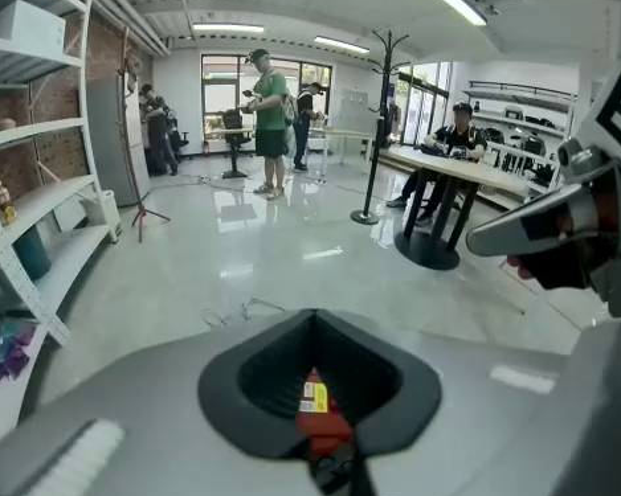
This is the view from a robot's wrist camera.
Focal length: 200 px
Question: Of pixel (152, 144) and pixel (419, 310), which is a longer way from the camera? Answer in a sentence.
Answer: Pixel (152, 144) sits farther back.

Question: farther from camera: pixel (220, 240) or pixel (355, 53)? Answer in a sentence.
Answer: Pixel (355, 53) is the more distant one.

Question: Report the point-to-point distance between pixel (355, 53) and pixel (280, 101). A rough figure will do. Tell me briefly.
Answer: Close to 4.3 m.

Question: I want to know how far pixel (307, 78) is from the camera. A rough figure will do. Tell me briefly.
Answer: 4.2 m or so.

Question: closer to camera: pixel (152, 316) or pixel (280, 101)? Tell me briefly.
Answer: Going with pixel (152, 316).

